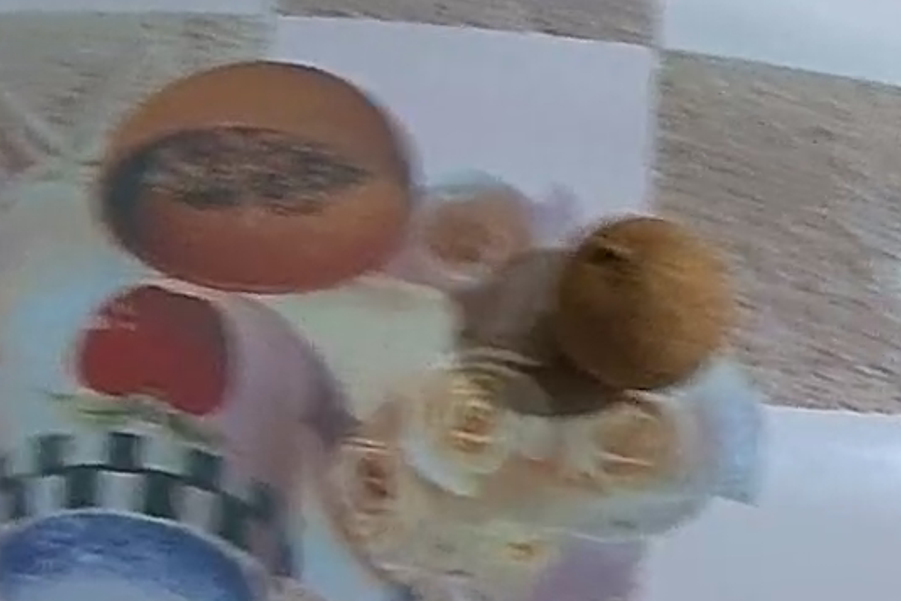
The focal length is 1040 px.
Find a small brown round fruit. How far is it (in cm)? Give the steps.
Location: (643, 296)
Endpoints: (555, 303), (734, 303)
Span in the image = 734 − 555 = 179 px
Physical span ≈ 2.6 cm
Distance from the camera = focal length × physical span ÷ span in the image = 1040 × 2.6 ÷ 179 = 15.1 cm
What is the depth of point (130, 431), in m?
0.15
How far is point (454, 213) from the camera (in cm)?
16.4
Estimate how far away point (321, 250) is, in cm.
16.0
